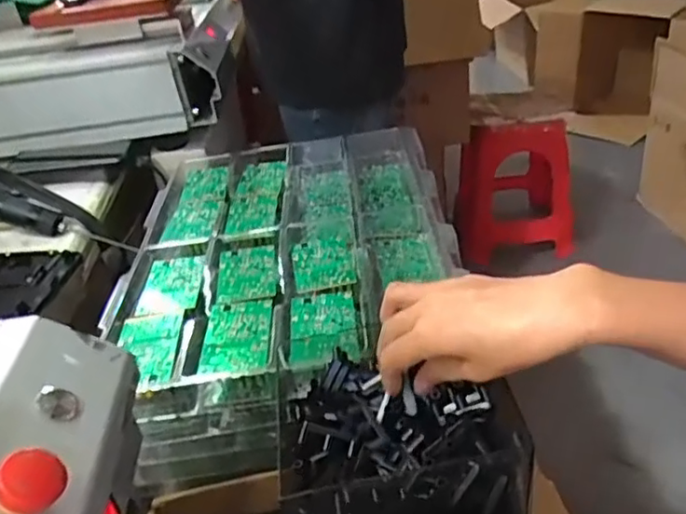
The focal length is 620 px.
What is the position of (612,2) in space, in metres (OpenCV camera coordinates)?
(0.937, -0.885, 2.084)

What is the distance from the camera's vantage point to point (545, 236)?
5.915 ft

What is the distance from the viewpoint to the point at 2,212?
77.4 centimetres

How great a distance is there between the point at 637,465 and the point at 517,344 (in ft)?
3.630

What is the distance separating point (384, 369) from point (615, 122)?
2.262 meters

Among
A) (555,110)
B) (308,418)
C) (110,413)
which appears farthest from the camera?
(555,110)

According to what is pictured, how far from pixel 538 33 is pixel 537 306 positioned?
2589 millimetres

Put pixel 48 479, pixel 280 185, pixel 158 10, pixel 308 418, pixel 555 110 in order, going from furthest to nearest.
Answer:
pixel 555 110
pixel 158 10
pixel 280 185
pixel 308 418
pixel 48 479

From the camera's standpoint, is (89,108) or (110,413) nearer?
(110,413)

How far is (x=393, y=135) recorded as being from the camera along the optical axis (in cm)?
89.3

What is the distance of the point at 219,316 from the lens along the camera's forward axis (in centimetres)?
61.1

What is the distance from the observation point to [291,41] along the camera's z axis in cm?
117.1

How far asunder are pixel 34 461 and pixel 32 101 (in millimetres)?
733

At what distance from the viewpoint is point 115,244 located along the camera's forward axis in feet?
2.603

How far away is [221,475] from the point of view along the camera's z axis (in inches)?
23.89

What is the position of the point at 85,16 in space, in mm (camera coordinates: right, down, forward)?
(-369, -346, 917)

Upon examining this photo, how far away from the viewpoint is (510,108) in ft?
5.501

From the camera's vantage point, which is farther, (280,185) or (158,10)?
(158,10)

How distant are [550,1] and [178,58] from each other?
1990 millimetres

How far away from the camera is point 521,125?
163.7 centimetres

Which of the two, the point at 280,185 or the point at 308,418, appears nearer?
the point at 308,418

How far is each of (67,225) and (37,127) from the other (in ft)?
0.726

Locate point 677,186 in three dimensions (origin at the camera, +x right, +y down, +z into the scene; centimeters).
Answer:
(95.0, -20.0, 169.3)
